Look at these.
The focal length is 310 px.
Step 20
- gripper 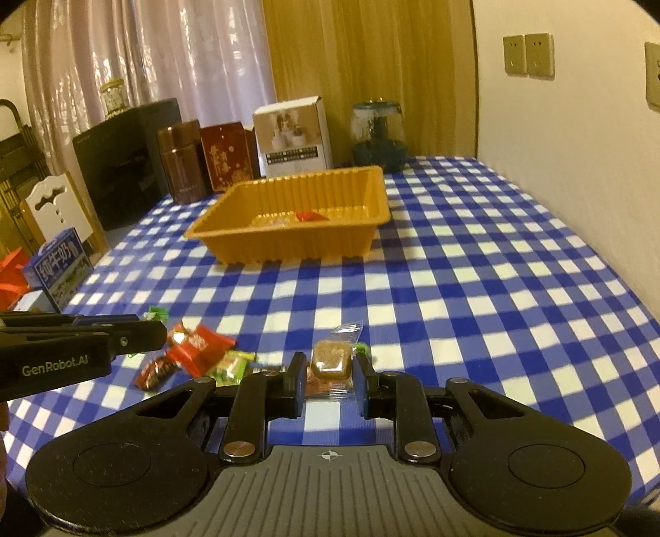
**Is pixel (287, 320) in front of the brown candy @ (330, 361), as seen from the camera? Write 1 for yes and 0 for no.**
0

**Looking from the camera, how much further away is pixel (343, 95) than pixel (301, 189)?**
About 110 millimetres.

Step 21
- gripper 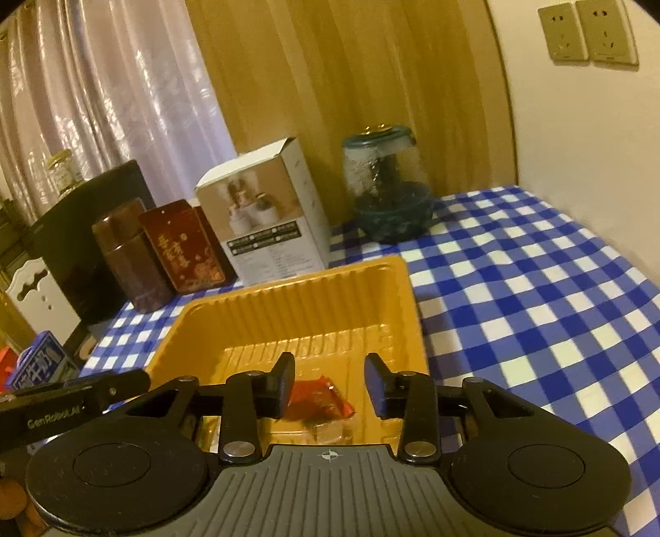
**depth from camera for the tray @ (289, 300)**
About 337 millimetres.

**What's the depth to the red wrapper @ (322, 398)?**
About 248 millimetres.

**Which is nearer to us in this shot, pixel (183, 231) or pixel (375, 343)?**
Pixel (375, 343).

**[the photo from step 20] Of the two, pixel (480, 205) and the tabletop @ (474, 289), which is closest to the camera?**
The tabletop @ (474, 289).

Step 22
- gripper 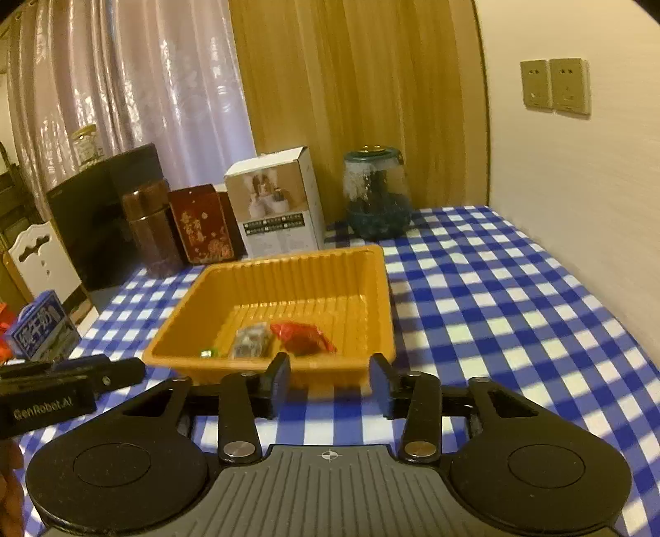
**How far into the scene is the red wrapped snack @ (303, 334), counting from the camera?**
About 341 millimetres.

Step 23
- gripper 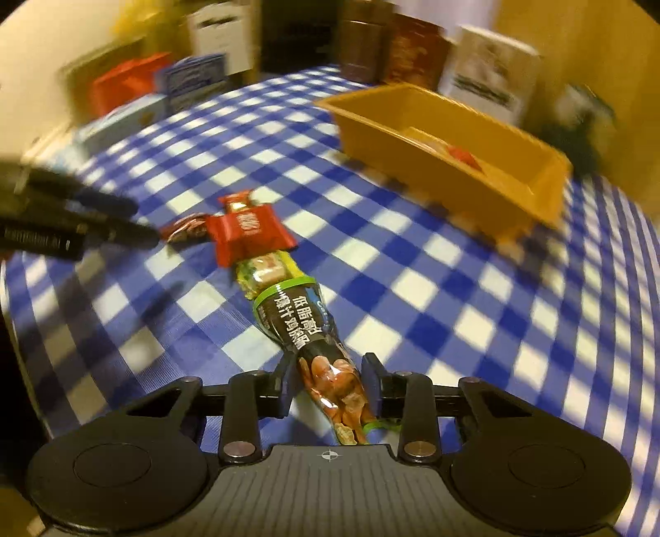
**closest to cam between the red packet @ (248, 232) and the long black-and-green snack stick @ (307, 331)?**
The long black-and-green snack stick.

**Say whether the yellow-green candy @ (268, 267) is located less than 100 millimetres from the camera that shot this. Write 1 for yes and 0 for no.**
0

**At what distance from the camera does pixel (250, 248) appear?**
About 224 millimetres.

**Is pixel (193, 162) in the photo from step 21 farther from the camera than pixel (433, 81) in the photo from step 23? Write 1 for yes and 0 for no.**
1

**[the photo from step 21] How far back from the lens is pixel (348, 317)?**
About 332 millimetres.

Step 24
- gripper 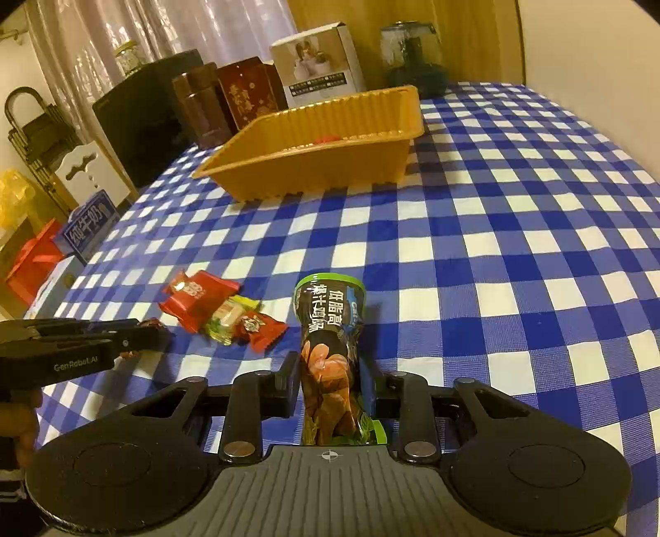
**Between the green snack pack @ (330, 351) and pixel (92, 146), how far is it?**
About 1707 millimetres.

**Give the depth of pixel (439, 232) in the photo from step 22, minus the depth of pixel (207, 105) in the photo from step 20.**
-768 millimetres.

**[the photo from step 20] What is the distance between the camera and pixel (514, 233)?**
About 411 millimetres.

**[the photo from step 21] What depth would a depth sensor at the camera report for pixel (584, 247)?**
About 314 millimetres.

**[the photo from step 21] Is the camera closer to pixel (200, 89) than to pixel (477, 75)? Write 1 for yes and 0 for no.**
0

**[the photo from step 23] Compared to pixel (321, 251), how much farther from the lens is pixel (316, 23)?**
About 408 millimetres.

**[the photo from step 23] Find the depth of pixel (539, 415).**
About 60 millimetres.

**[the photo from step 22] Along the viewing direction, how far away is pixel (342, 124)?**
About 562 millimetres.

